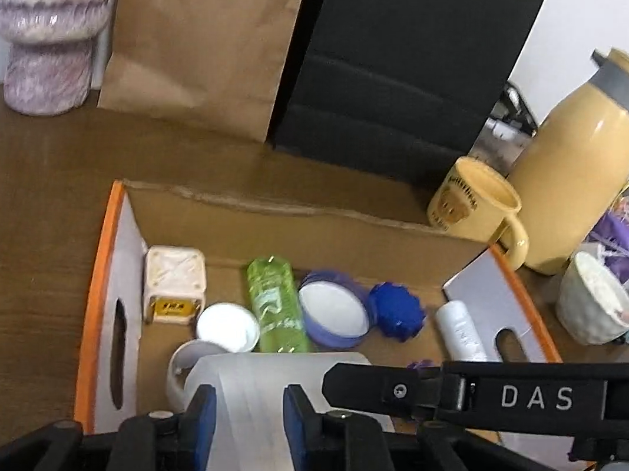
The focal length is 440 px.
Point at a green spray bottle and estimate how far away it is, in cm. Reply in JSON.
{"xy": [275, 304], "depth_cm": 30.0}
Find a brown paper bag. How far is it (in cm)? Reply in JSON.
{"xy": [202, 14], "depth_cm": 41.3}
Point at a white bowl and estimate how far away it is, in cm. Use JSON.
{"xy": [594, 299], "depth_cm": 38.3}
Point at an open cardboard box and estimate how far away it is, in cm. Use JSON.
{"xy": [290, 223], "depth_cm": 32.7}
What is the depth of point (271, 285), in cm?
31.0
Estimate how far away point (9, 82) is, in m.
0.413
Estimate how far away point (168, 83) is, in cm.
46.3
